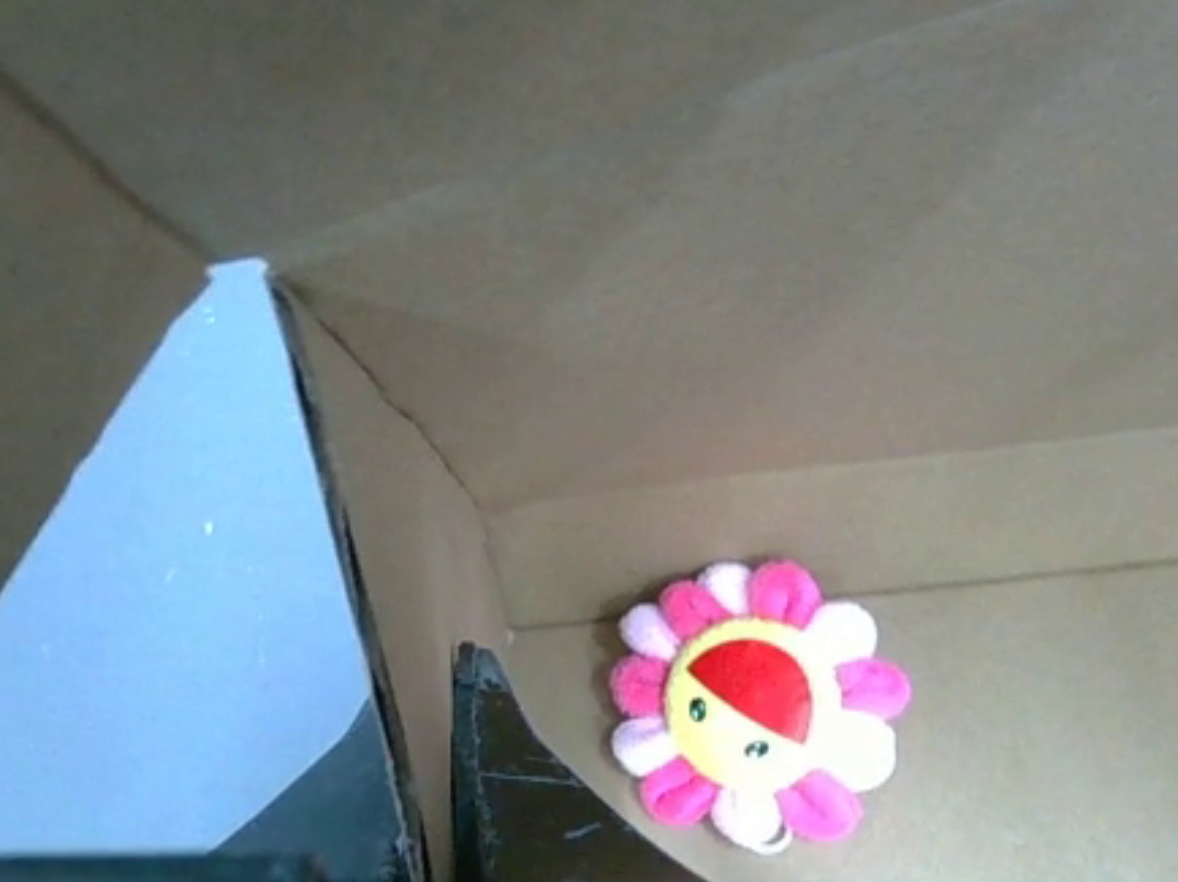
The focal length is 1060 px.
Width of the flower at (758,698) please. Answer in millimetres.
66
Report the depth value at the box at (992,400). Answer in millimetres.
213
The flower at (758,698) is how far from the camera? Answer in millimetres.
244
